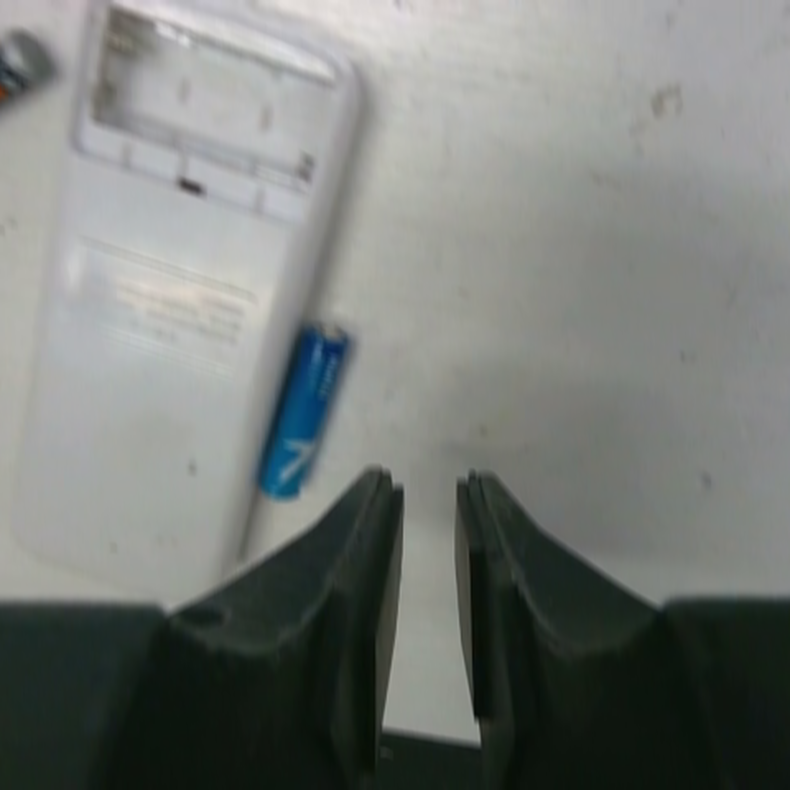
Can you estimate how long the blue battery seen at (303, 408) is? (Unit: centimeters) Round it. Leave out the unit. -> 4
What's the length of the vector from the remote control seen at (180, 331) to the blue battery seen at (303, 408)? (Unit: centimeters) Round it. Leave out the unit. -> 3
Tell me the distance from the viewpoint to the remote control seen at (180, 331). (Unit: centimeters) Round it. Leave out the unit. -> 15
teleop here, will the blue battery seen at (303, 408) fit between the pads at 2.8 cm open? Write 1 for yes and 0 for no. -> 1
